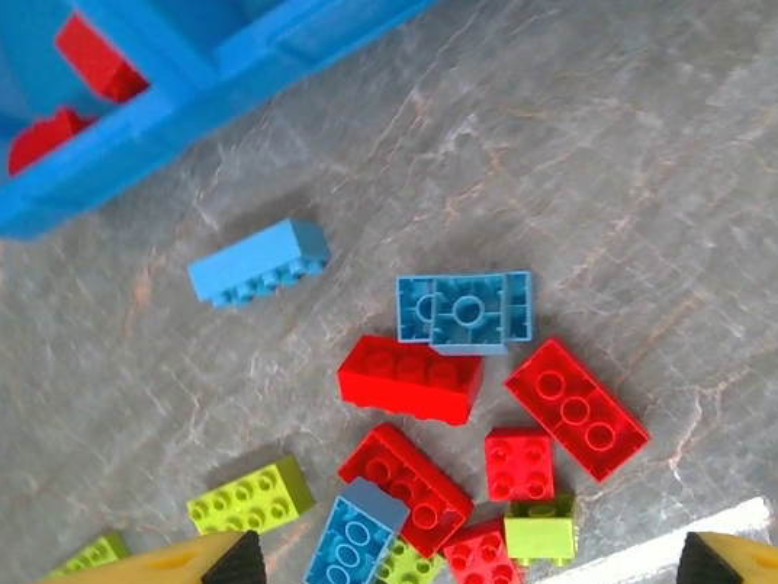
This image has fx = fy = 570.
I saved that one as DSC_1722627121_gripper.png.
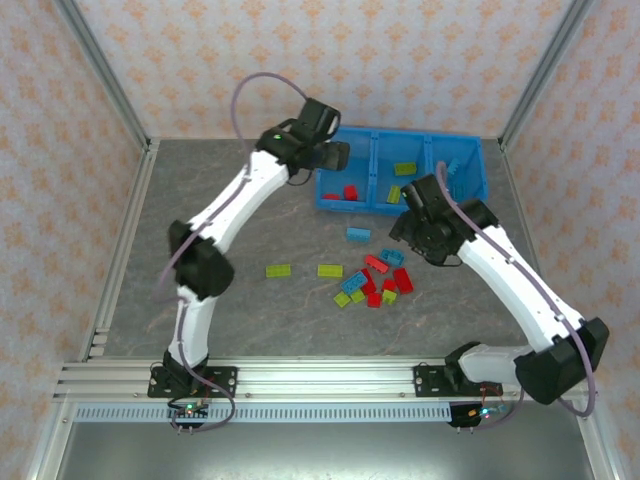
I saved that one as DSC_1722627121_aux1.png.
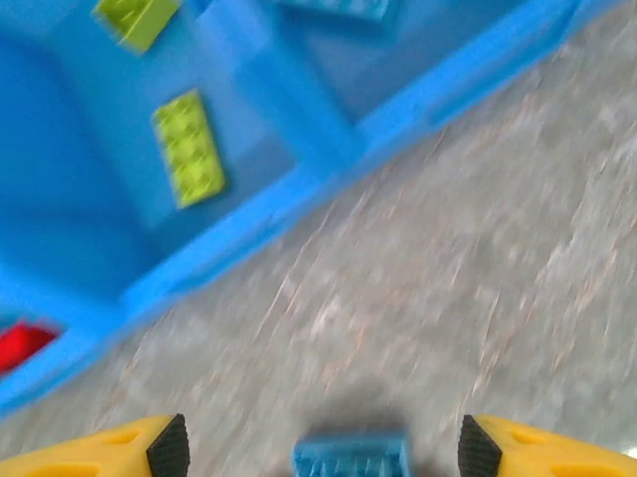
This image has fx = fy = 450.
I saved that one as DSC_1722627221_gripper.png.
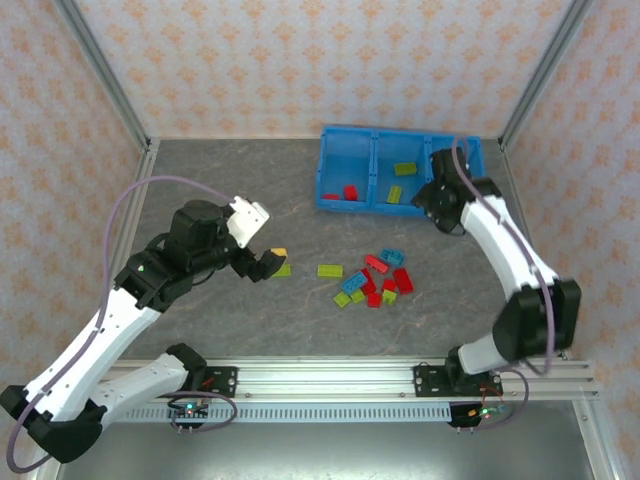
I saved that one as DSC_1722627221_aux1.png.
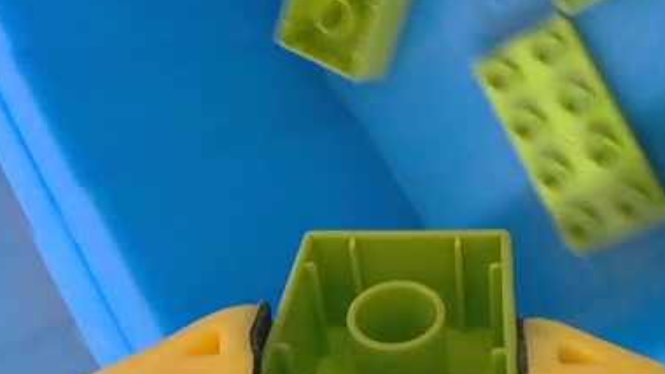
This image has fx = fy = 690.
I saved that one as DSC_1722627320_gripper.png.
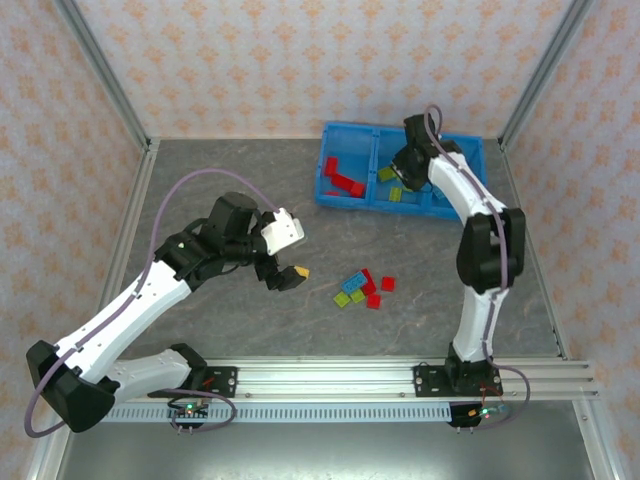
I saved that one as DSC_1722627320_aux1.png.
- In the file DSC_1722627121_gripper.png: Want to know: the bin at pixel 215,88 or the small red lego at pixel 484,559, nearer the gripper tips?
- the small red lego
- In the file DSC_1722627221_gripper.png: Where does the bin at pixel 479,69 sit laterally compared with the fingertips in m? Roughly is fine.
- 0.07 metres right
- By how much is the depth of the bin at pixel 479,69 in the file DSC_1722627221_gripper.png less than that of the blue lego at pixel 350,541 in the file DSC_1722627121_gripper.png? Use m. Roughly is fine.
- 0.09 metres
